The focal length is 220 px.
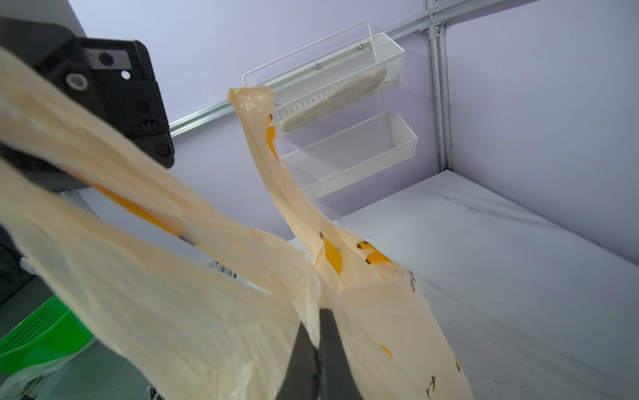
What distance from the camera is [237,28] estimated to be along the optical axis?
49.4 cm

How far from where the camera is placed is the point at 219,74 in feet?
1.71

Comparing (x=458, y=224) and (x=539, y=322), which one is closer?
(x=539, y=322)

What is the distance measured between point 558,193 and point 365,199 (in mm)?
423

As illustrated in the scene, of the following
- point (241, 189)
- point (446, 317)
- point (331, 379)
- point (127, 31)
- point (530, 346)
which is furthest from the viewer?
point (241, 189)

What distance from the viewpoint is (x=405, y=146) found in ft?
1.67

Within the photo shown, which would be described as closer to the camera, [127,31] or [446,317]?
[446,317]

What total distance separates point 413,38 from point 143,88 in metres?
0.64

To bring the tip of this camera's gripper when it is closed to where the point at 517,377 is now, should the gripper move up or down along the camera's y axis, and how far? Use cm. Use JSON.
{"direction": "down", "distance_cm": 17.1}

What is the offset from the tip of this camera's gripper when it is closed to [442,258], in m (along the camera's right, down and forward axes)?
(0.260, 0.074, 0.363)

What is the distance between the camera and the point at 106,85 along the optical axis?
120 mm

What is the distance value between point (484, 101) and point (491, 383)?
0.51 metres

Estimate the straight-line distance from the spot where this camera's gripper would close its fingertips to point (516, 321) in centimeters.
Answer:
40.4

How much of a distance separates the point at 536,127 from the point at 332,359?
567 mm

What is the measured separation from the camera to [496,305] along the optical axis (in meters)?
0.36

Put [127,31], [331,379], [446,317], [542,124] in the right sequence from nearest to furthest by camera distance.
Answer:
[331,379]
[446,317]
[542,124]
[127,31]

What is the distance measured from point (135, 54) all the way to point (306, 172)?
0.50 m

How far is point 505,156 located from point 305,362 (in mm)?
633

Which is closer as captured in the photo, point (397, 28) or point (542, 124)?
point (542, 124)

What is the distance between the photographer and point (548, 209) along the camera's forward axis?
1.488 feet

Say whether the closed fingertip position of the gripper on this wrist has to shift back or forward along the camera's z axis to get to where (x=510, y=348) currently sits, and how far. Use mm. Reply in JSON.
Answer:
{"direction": "forward", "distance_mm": 217}

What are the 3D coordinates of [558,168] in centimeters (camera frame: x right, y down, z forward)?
(44.7, -4.3, 41.2)

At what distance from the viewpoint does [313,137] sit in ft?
2.01

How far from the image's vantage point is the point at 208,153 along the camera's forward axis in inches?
23.44

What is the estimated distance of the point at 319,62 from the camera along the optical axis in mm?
533

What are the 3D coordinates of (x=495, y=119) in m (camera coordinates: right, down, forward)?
(0.402, -0.154, 0.501)

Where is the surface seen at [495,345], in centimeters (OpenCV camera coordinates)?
(25.7, 20.3, 31.9)
